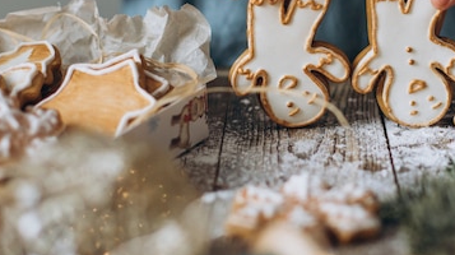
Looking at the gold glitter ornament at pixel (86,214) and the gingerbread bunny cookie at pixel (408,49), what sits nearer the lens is the gold glitter ornament.
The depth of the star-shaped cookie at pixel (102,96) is 68 centimeters.
